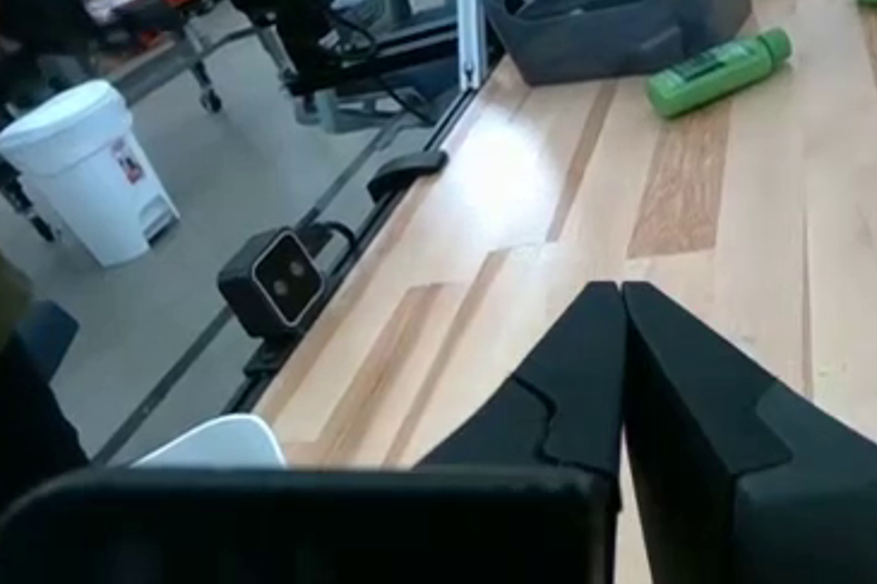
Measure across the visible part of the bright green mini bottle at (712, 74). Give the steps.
True span: about 10.3 cm
Edges: (653, 101), (789, 40)
Span in pixels = sqrt((789 - 653)^2 + (101 - 40)^2) = 149 px
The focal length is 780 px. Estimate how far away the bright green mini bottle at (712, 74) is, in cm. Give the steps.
Distance from the camera = focal length * true span / span in pixels = 780 * 10.3 / 149 = 53.9 cm
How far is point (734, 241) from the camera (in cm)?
38.6
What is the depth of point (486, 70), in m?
0.736
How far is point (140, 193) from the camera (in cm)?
291.3
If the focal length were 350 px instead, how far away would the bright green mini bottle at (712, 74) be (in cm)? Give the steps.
Distance from the camera = focal length * true span / span in pixels = 350 * 10.3 / 149 = 24.2 cm
